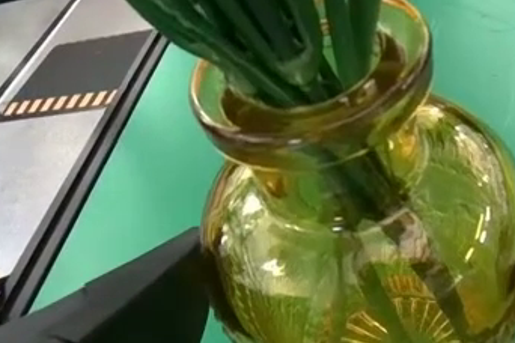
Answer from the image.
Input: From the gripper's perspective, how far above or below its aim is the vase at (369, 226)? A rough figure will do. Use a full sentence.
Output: The vertical component of the vase at (369, 226)'s offset from the gripper axis, in the wrist image, is 2 cm up.
